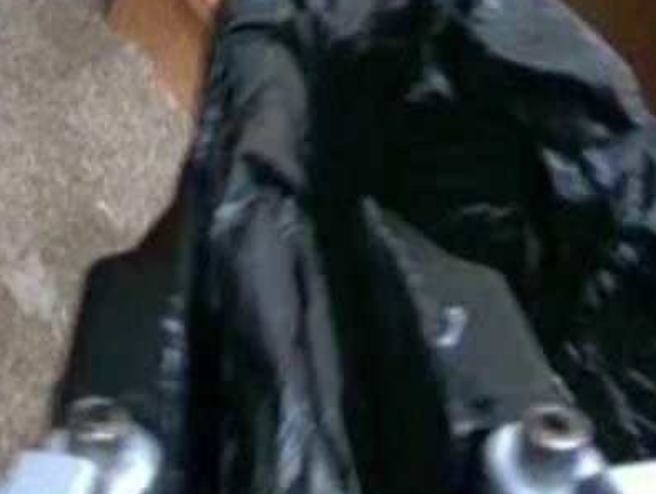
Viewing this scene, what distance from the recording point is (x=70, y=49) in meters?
0.557

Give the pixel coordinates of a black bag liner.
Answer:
[425, 213]

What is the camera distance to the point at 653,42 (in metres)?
0.782

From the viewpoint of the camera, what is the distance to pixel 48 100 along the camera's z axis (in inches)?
20.38

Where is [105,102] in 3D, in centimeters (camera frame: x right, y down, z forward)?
(-15.7, -7.7, 55.5)

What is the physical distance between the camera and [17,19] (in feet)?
1.757

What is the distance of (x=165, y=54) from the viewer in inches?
23.82

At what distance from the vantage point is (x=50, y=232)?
1.528ft

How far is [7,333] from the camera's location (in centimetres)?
41.2

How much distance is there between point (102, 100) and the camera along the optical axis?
0.553 meters
